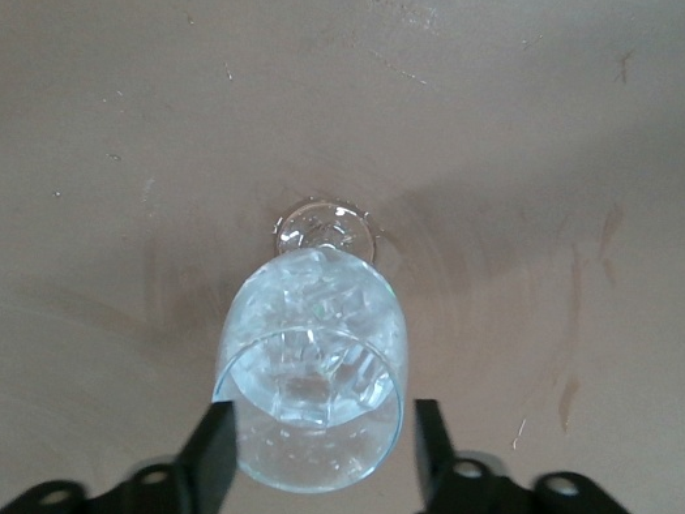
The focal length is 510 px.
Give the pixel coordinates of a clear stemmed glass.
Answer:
(312,381)

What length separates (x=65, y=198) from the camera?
13.67 inches

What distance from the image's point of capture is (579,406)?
1.282 ft

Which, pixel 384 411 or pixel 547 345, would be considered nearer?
pixel 384 411

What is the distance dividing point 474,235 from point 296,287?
18.0cm

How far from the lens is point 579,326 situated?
0.371m

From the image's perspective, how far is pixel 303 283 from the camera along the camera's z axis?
0.216m

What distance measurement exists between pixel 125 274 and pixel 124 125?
10.4cm

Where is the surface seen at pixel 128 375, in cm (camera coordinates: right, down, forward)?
(-16.1, 8.9, 38.6)

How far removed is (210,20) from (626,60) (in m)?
0.269

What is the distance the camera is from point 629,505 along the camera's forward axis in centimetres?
41.8

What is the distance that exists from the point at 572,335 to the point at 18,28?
1.412 ft

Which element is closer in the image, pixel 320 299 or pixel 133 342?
pixel 320 299

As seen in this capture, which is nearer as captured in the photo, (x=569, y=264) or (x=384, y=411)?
(x=384, y=411)

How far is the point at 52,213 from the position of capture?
35.0 centimetres

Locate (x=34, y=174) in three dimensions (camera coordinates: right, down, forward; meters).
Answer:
(-0.207, -0.056, 0.342)

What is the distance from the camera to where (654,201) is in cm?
34.4

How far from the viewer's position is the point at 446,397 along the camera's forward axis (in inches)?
15.33
